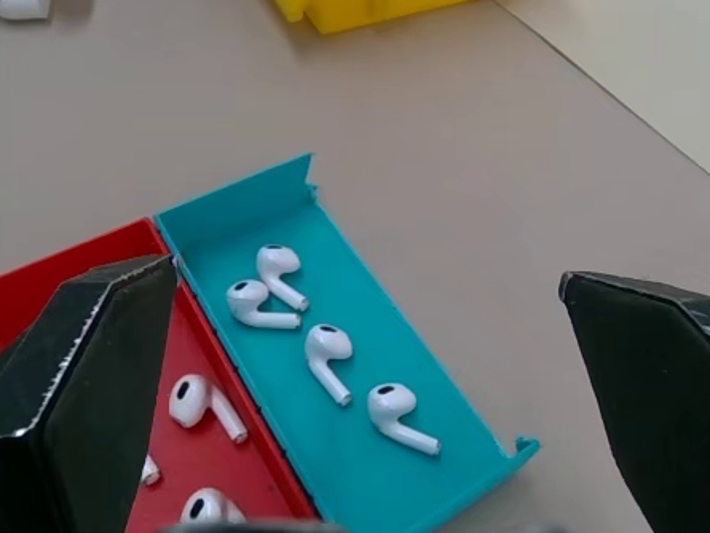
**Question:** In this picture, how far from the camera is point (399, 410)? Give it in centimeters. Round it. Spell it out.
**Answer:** Twenty-three centimetres.

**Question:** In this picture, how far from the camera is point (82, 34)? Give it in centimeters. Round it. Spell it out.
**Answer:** Thirty-four centimetres.

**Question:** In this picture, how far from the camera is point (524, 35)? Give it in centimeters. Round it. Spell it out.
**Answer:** Thirty-eight centimetres.

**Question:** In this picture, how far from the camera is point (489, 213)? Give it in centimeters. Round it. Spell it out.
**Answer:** Thirty centimetres.

